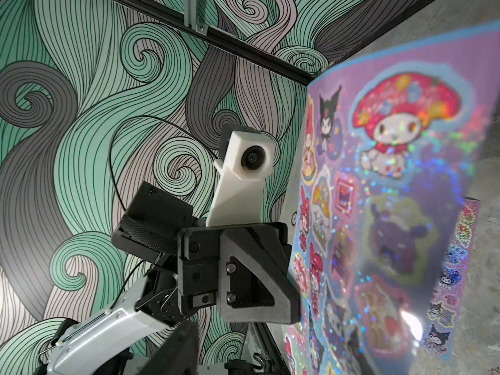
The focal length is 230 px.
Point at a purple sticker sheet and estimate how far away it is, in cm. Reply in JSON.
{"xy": [448, 293], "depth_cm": 26.2}
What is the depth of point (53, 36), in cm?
58.2
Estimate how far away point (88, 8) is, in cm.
59.3
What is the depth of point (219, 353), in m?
0.828
